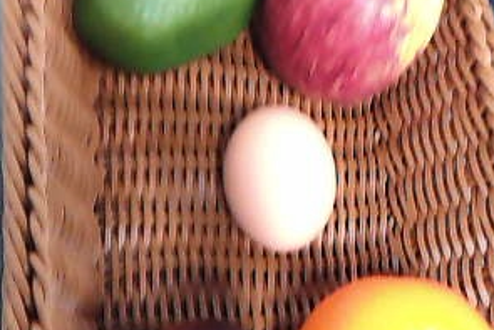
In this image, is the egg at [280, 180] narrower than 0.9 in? No.
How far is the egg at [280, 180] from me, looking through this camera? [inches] Approximately 11.2 in.
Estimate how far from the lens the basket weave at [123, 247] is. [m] Approximately 0.295 m.
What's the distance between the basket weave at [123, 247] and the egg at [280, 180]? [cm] Approximately 6.7 cm.
